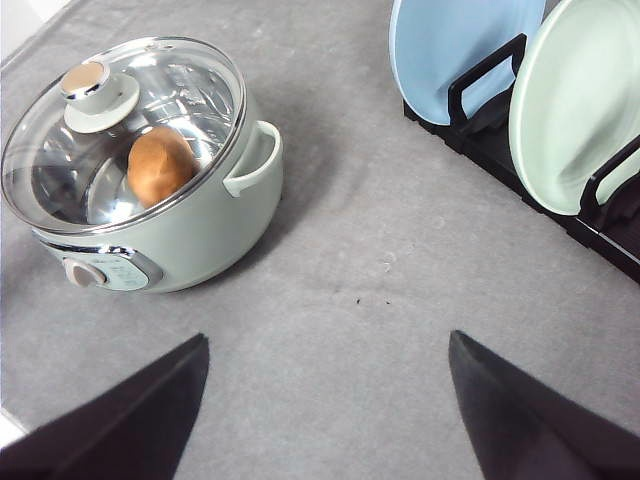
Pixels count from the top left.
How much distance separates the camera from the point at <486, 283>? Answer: 16.7 inches
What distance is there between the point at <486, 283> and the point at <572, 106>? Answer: 6.9 inches
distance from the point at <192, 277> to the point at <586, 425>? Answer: 15.9 inches
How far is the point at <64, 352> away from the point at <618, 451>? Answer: 20.5 inches
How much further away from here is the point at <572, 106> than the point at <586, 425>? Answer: 12.8 inches
